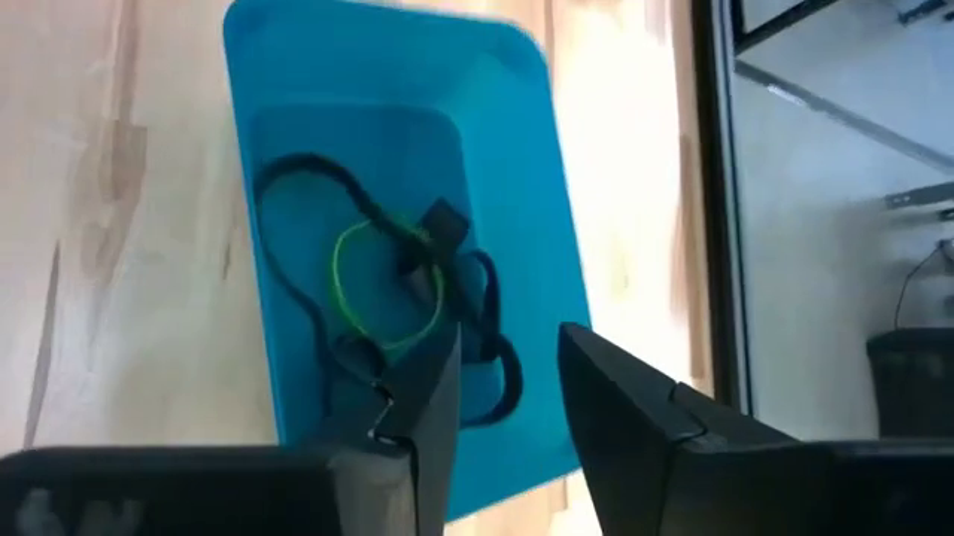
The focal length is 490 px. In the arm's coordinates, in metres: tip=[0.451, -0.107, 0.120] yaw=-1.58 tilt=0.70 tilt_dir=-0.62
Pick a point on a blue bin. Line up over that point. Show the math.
Blue bin: at (406, 91)
Going straight down, the gripper lands at: (375, 354)
Offset right in the picture: about 0.005 m
Offset up in the picture: about 0.125 m
Picture right, in the arm's axes = (cos(yaw), sin(yaw)) = (cos(-1.58), sin(-1.58)) = (-0.009, -1.000)
Picture up, in the arm's axes = (-sin(yaw), cos(yaw)) = (1.000, -0.009)
Move = offset right * picture right + offset up * picture up = 0.005 * (-0.009, -1.000) + 0.125 * (1.000, -0.009) = (0.125, -0.006) m
Target = tip + move = (0.451, -0.107) + (0.125, -0.006) = (0.576, -0.113) m
Distance to move = sqrt(0.125^2 + (-0.006)^2) = 0.125 m
Lined up to begin with (within 0.02 m)? 0.125 >= 0.02, so no
